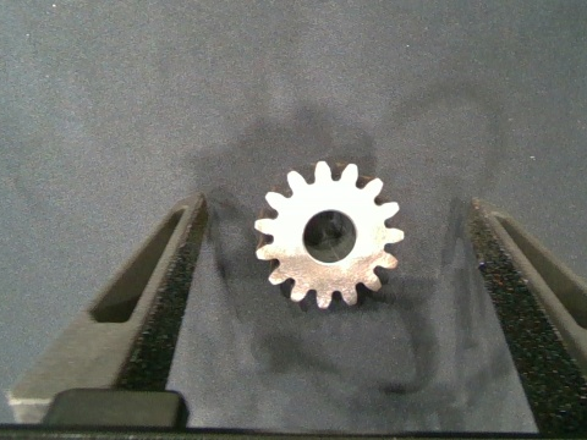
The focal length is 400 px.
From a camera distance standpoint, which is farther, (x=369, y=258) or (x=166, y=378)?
(x=369, y=258)

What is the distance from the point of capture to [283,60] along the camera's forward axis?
0.418 feet

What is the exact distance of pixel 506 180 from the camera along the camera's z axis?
136 mm

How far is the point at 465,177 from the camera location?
135mm

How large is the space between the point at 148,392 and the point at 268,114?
9.3 centimetres

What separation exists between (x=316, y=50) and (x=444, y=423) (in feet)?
0.470

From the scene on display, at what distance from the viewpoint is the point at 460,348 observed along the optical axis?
0.145m

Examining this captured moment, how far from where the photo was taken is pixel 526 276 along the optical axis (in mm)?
89

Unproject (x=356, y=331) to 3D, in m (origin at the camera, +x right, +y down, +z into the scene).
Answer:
(0.023, 0.040, 0.142)

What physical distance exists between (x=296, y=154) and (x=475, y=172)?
0.204 ft

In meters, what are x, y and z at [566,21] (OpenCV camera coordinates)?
(0.091, -0.066, 0.129)

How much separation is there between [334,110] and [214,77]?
4.0 cm

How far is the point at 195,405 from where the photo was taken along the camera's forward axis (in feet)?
0.473

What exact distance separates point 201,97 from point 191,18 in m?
0.024

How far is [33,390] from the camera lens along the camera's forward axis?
0.063m

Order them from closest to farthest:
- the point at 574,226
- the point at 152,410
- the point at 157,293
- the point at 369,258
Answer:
the point at 152,410 < the point at 157,293 < the point at 369,258 < the point at 574,226

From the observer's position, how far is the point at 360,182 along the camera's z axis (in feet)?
0.429

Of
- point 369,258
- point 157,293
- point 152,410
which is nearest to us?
point 152,410

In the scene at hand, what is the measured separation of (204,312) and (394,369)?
0.072m

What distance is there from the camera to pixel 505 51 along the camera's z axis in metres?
0.130

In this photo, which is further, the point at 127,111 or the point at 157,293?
the point at 127,111

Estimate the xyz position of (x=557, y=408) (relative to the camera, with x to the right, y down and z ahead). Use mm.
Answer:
(52, 37, 76)
